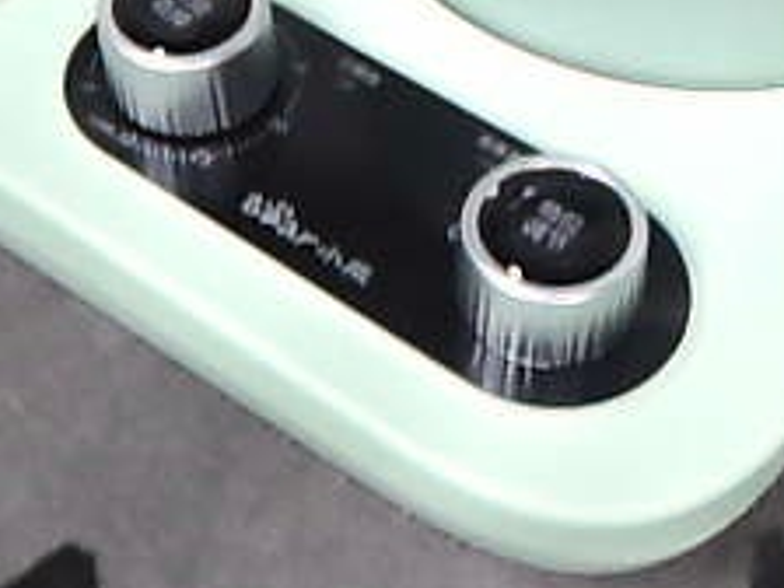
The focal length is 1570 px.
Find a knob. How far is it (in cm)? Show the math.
Pixel: (190, 54)
Opposite edges: (101, 58), (270, 30)
Span in pixels = √((270 − 101)² + (58 − 30)²) = 171 px
True span ≈ 3.2 cm
Depth = focal length × true span ÷ span in pixels = 1570 × 3.2 ÷ 171 = 29.4 cm
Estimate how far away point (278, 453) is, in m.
0.328
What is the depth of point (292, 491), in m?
0.323
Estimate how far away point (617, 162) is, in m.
0.305
